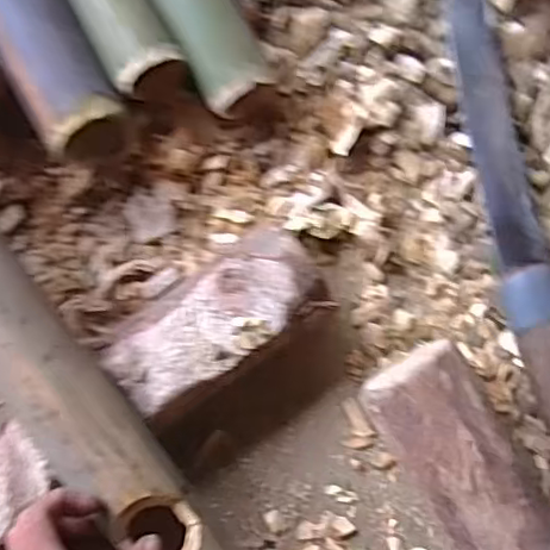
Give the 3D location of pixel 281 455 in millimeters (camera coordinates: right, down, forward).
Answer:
(6, 126, 504)

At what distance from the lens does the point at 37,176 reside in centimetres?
51.0

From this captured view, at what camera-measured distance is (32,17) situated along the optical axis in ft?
1.55

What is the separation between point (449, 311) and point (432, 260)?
0.123 feet

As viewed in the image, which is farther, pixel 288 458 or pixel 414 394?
pixel 288 458

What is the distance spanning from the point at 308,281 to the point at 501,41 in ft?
0.72

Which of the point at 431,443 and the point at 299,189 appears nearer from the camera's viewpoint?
the point at 431,443

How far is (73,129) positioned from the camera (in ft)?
1.51

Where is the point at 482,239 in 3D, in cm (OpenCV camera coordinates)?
(14.6, -2.3, 51.6)

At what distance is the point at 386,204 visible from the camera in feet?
1.68

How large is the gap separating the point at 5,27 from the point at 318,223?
22.1 centimetres

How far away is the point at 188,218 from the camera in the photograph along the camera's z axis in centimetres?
51.6

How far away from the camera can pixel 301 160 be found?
51.0 centimetres

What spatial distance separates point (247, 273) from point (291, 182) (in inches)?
3.51

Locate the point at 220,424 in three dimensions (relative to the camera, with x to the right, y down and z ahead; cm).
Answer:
(-3.5, 10.1, 49.0)

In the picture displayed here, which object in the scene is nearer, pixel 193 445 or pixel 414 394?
pixel 414 394

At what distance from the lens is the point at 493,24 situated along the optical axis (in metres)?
0.52

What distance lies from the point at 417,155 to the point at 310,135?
0.07m

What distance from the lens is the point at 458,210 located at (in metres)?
0.51

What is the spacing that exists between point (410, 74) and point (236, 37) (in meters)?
0.12

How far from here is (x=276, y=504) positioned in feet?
1.64
